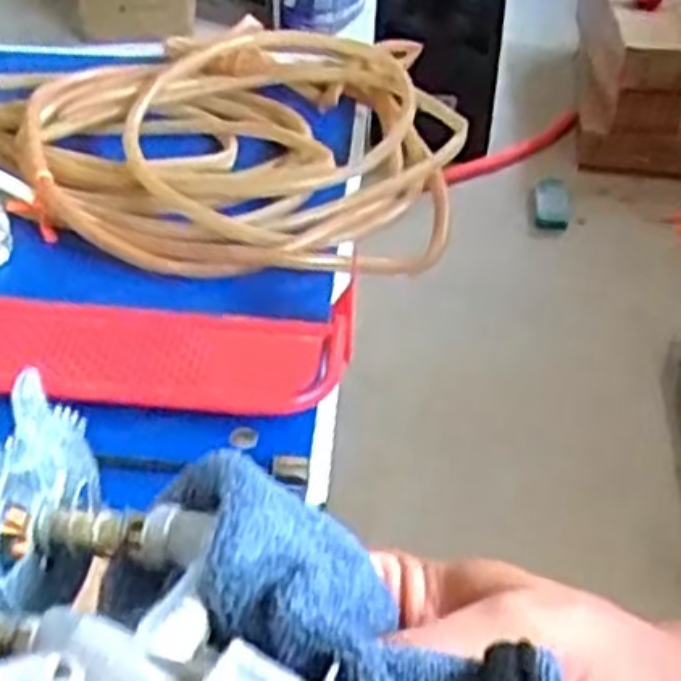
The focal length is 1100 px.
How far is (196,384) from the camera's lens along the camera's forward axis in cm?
111.4

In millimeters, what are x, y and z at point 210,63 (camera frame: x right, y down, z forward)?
(-220, -469, 1848)

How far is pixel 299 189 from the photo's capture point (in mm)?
1528

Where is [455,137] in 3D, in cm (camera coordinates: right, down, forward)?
(17.6, -31.0, 167.1)

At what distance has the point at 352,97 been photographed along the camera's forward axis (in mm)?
1824

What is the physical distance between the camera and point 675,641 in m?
0.274

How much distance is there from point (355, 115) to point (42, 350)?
86.0cm

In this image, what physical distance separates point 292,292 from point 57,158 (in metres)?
0.431

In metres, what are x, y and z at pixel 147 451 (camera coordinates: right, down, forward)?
(-0.192, 0.109, 1.099)

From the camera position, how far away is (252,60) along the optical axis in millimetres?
1853

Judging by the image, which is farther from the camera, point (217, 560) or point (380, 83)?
point (380, 83)

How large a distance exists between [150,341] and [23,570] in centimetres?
95.2

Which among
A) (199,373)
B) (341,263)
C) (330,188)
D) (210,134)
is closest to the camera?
(199,373)

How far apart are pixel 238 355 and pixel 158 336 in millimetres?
86

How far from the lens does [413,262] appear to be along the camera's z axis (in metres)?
1.501

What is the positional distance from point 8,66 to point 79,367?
1029mm

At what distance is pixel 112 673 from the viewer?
0.570 ft

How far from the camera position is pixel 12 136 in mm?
1687

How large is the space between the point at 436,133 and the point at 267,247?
43.3 cm

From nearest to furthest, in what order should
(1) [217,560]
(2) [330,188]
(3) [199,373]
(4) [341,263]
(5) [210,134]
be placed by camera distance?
1. (1) [217,560]
2. (3) [199,373]
3. (4) [341,263]
4. (2) [330,188]
5. (5) [210,134]

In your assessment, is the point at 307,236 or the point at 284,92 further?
the point at 284,92

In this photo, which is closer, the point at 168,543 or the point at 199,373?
the point at 168,543

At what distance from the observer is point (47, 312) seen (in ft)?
3.906
